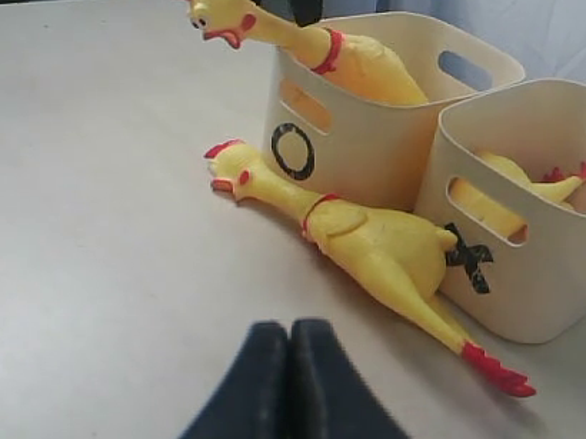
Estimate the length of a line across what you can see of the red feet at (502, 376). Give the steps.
Real span ≈ 6.3 cm
Edges: (462, 351), (533, 395)
Span in the image = sqrt((533 - 462)^2 + (395 - 351)^2) = 84 px
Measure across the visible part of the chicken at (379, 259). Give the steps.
Real span ≈ 7.1 cm
Edges: (362, 285), (411, 215)
Span in the image = sqrt((411 - 362)^2 + (285 - 215)^2) = 85 px
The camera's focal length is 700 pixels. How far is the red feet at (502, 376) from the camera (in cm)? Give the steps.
Depth = focal length * real span / span in the image = 700 * 6.3 / 84 = 52.5 cm
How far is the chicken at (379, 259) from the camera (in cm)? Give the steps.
Depth = focal length * real span / span in the image = 700 * 7.1 / 85 = 58.5 cm
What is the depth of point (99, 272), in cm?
57.3
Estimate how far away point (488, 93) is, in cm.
64.8
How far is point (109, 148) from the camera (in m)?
0.726
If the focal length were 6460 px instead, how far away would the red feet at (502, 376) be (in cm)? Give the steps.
Depth = focal length * real span / span in the image = 6460 * 6.3 / 84 = 484.5 cm
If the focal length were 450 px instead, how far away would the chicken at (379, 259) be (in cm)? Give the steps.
Depth = focal length * real span / span in the image = 450 * 7.1 / 85 = 37.6 cm
